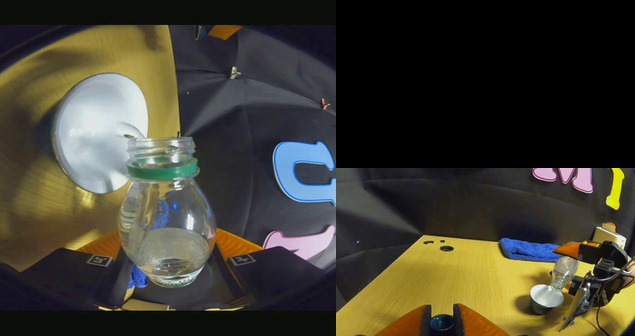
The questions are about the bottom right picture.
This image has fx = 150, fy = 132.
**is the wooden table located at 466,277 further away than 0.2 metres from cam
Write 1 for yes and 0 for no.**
1

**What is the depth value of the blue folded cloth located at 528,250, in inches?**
23.6

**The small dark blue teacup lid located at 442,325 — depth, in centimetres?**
9.7

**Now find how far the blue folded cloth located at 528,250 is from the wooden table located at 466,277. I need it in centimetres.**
31.9

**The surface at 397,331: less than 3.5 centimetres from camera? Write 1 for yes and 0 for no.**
0

